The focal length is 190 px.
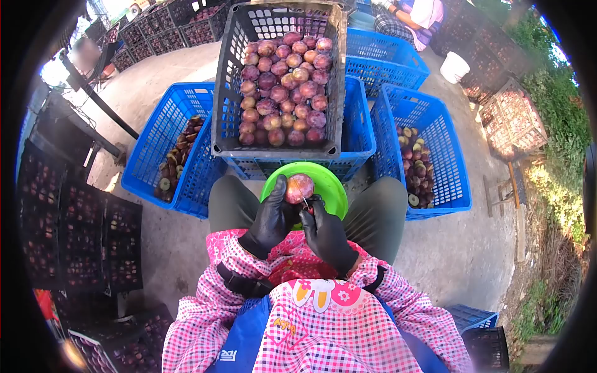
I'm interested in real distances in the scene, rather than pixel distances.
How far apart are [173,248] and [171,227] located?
108mm

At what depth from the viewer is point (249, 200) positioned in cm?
50.7

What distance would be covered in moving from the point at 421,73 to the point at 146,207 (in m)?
1.70

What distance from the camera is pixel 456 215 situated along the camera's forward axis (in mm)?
862

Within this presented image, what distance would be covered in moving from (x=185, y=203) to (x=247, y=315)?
1.702ft

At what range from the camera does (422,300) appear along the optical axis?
284 millimetres

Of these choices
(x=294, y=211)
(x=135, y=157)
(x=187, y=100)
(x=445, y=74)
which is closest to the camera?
(x=294, y=211)

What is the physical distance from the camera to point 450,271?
765 millimetres

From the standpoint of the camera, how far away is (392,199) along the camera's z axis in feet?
1.44

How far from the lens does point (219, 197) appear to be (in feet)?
1.58

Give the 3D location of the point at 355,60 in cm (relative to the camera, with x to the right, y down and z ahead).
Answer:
(22.8, -61.3, 72.1)

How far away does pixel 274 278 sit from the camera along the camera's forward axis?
0.39m

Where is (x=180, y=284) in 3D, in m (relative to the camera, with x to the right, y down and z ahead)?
(-0.613, 0.452, 0.694)

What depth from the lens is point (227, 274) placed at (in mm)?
311

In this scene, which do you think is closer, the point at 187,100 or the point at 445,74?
the point at 187,100

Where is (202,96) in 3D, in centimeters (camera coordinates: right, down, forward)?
(-53.4, -48.6, 78.0)

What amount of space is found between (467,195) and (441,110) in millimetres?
419

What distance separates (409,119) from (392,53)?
55.1 cm

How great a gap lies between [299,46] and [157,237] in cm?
107.7

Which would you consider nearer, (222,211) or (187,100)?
(222,211)

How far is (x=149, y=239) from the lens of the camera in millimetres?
737

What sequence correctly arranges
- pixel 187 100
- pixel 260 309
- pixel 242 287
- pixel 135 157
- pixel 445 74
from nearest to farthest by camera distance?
pixel 260 309 → pixel 242 287 → pixel 135 157 → pixel 187 100 → pixel 445 74

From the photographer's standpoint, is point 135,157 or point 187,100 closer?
point 135,157
